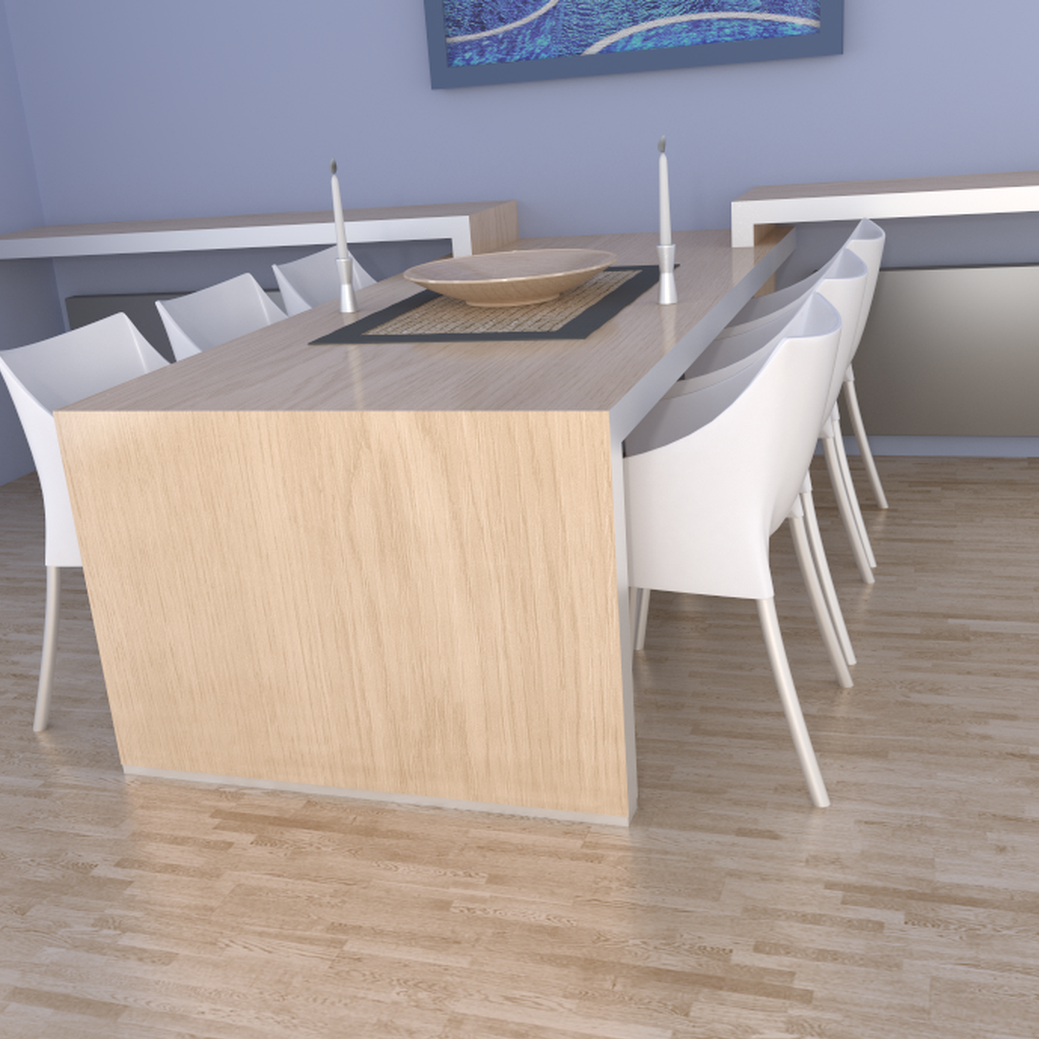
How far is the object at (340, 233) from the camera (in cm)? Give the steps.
Opposite edges: (333, 160), (345, 313)
Physical size ≈ 35.6 cm
Size in pixels = √((345 - 333)² + (313 - 160)²) = 153 px
Focal length ≈ 1340 px
Distance = focal length × physical size / size in pixels = 1340 × 35.6 / 153 = 311.8 cm
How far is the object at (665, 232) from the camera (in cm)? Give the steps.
Opposite edges: (664, 138), (669, 304)
Physical size ≈ 35.3 cm
Size in pixels = √((669 - 664)² + (304 - 138)²) = 166 px
Distance = focal length × physical size / size in pixels = 1340 × 35.3 / 166 = 285.0 cm
